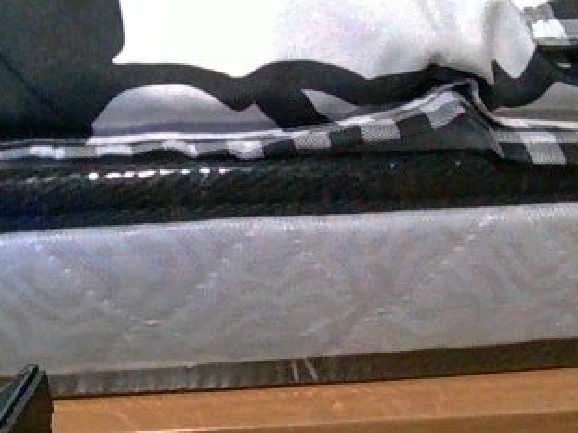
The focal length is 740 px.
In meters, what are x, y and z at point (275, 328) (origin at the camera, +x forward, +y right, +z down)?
(0.270, -0.005, 0.041)

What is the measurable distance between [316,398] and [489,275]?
3.06 inches

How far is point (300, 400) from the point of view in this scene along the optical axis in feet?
0.895

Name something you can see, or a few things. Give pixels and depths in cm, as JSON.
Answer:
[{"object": "quilted white mattress", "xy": [251, 277], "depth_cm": 25.5}]

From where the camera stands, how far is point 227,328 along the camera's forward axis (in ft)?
0.874

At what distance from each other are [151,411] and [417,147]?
5.19 inches

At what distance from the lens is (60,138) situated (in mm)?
236

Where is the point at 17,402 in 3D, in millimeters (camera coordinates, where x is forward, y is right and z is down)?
(89, -33, 22)

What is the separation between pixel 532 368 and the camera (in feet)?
0.942

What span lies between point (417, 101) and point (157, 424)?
0.471 ft

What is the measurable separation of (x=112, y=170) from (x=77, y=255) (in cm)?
3.2

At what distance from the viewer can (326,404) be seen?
0.892ft

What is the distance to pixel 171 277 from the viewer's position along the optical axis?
0.251 metres

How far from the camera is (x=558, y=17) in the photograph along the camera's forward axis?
266 millimetres

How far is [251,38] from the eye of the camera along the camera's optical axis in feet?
0.790
